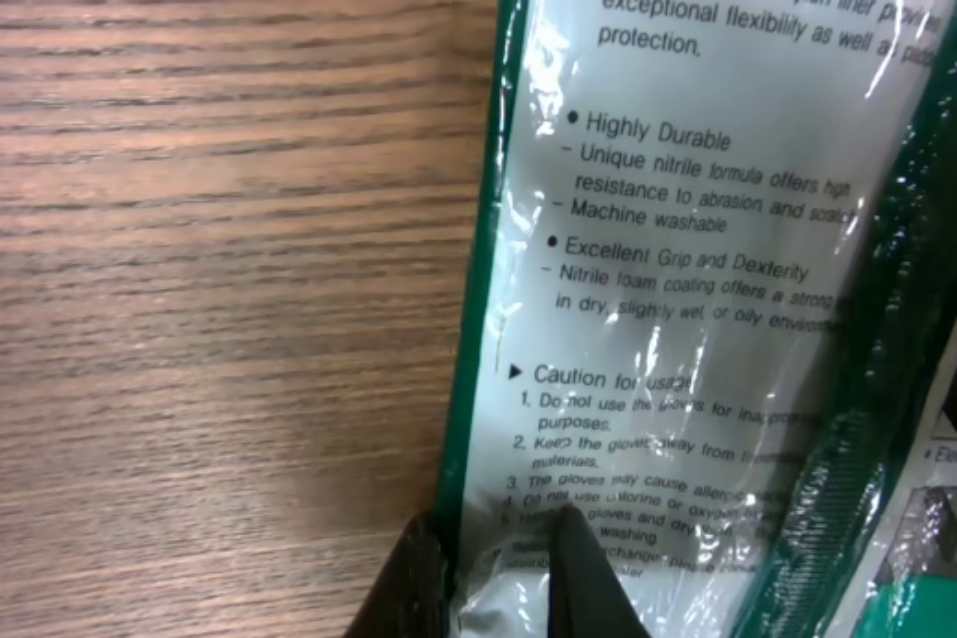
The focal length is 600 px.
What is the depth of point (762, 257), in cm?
8.7
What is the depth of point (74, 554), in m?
0.091
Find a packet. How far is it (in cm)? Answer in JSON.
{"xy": [701, 118], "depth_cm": 8.0}
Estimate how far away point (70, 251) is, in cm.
7.8
